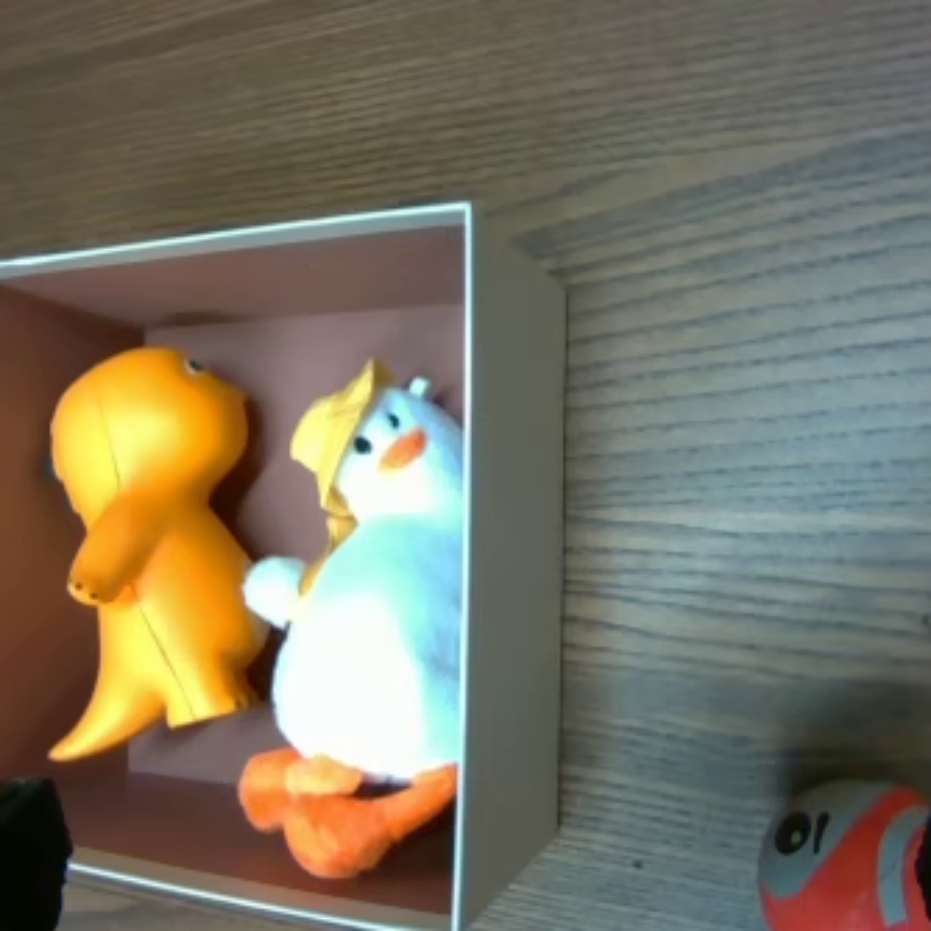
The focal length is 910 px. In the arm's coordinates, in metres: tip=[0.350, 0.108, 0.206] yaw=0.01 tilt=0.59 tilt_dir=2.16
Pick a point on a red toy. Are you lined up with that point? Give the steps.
Red toy: pixel (843, 907)
Where the gripper would land: (707, 639)
Gap right in the picture ≈ 0.038 m
Gap up in the picture ≈ -0.059 m
Picture right, in the arm's axes = (cos(yaw), sin(yaw)) = (cos(0.01), sin(0.01)) = (1.000, 0.010)
Picture up, in the arm's axes = (-sin(yaw), cos(yaw)) = (-0.010, 1.000)
Move = gap right · picture right + gap up · picture up = 0.038 · (1.000, 0.010) + (-0.059) · (-0.010, 1.000) = (0.039, -0.059) m
Goal = tip + move = (0.350, 0.108) + (0.039, -0.059) = (0.389, 0.049) m
Length of the move = √(0.039² + (-0.059)²) = 0.071 m
Lined up (within 0.02 m)? 0.071 ≥ 0.02, so no
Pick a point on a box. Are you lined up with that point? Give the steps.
Box: pixel (285, 302)
Where the gripper would land: (707, 639)
Gap right in the picture ≈ -0.151 m
Gap up in the picture ≈ 0.121 m
Picture right, in the arm's axes = (cos(yaw), sin(yaw)) = (cos(0.01), sin(0.01)) = (1.000, 0.010)
Picture up, in the arm's axes = (-sin(yaw), cos(yaw)) = (-0.010, 1.000)
Move = gap right · picture right + gap up · picture up = -0.151 · (1.000, 0.010) + 0.121 · (-0.010, 1.000) = (-0.152, 0.119) m
Goal = tip + move = (0.350, 0.108) + (-0.152, 0.119) = (0.198, 0.227) m
Length of the move = √((-0.152)² + 0.119²) = 0.193 m
Lined up (within 0.02 m)? 0.193 ≥ 0.02, so no
